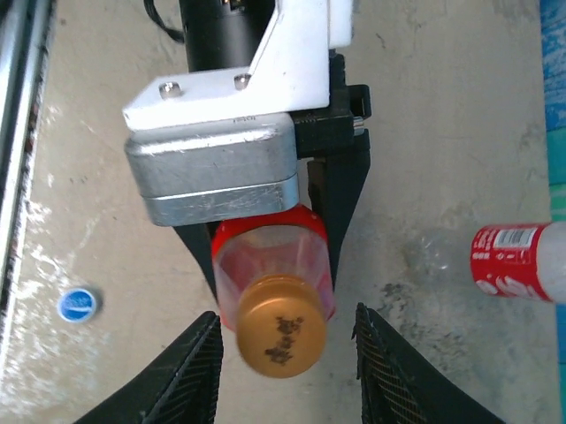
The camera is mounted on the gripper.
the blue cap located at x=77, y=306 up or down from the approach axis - Down
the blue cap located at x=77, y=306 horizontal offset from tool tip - Left 0.179 m
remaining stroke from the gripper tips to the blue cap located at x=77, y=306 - 0.149 m
